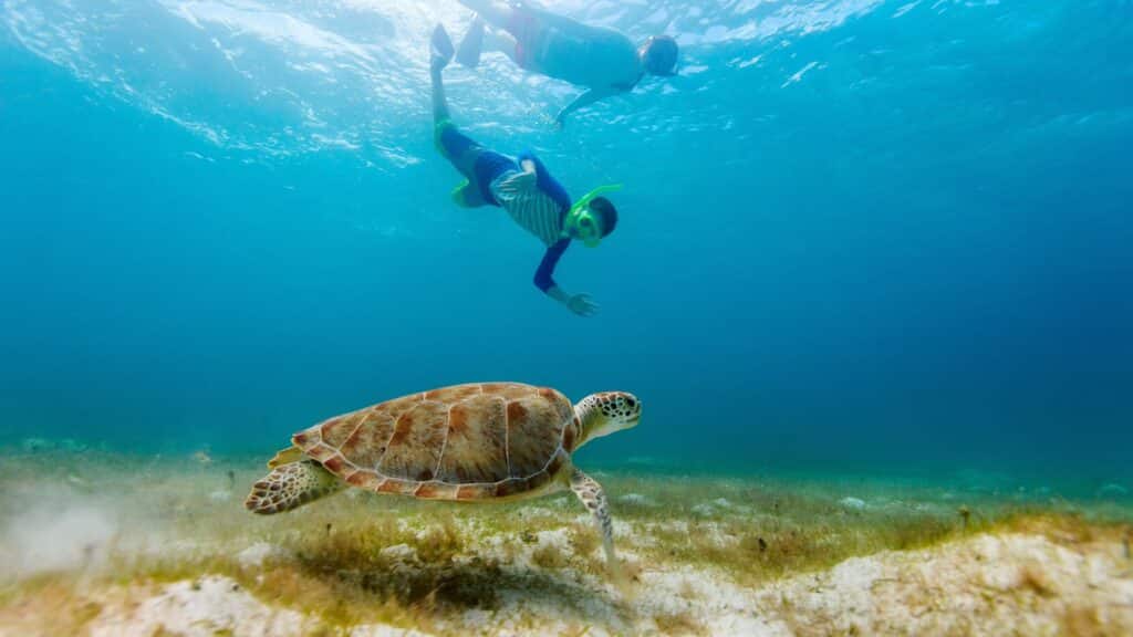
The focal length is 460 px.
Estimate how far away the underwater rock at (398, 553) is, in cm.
337.3
